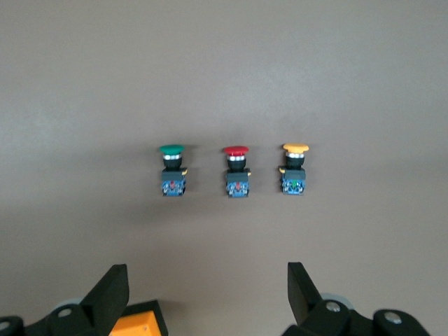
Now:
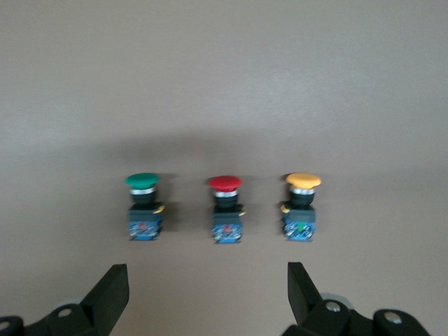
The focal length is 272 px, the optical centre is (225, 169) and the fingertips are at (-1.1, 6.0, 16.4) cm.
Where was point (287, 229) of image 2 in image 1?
[283, 185]
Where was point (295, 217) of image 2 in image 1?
[289, 176]
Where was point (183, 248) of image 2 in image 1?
[203, 203]
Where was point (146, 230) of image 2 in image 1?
[175, 188]
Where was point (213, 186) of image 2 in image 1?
[227, 153]
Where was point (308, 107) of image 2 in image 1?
[299, 92]
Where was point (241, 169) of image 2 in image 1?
[248, 140]
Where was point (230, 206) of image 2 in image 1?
[240, 167]
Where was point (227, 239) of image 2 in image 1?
[237, 193]
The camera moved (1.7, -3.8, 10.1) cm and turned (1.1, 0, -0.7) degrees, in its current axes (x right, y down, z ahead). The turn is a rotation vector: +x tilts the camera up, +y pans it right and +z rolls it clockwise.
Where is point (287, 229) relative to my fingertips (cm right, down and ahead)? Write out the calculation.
In image 1: (283, 185)
Lens distortion: small
Without the rotation = (283, 185) rotated by (-1.1, 0, 0.7) degrees = (283, 191)
Shift in y = 191 − 229 = -38 px
Pixels from centre = 191 − 169 = 22 px
Depth = (focal length × move down − pixels from centre × move ahead) / shift = (272 × (-3.8) − 22 × 10.1) / (-38) = (-1033.6 − 222.2) / (-38) = -1255.8 / (-38) = 33.0 cm
Right of the camera = (x − centre x) × depth / focal length = (287 − 225) × 33.0 / 272 = 7.5 cm
Down from the camera = (y − centre y) × depth / focal length = (229 − 169) × 33.0 / 272 = 7.3 cm
Offset = (right, down, depth) − fingertips = (7.5, 7.3, 33.0) − (-1.1, 6.0, 16.4) = (8.6, 1.3, 16.6) cm
Would the fingertips close on that exact spot? no
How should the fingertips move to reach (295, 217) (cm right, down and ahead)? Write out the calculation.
In image 1: (289, 176)
Lens distortion: small
Without the rotation = (289, 176) rotated by (-1.1, 0, 0.7) degrees = (289, 182)
Shift in y = 182 − 217 = -35 px
Pixels from centre = 182 − 169 = 13 px
Depth = (focal length × move down − pixels from centre × move ahead) / shift = (272 × (-3.8) − 13 × 10.1) / (-35) = (-1033.6 − 131.3) / (-35) = -1164.9 / (-35) = 33.3 cm
Right of the camera ≈ 8.6 cm
Down from the camera ≈ 6.0 cm
Offset = (right, down, depth) − fingertips = (8.6, 6.0, 33.3) − (-1.1, 6.0, 16.4) = (9.7, 0.0, 16.9) cm
Would the fingertips close on that exact spot? no
